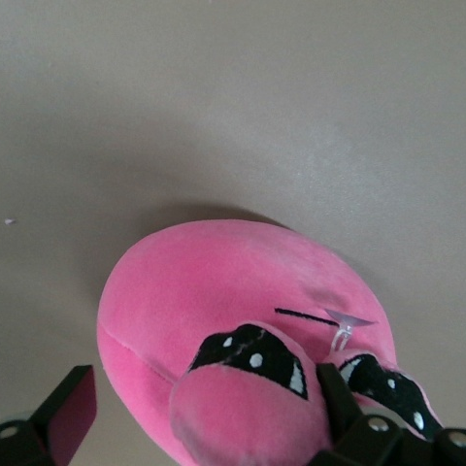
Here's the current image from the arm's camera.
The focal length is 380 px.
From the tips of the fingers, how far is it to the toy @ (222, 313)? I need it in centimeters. The toy @ (222, 313) is 4.6 centimeters away.
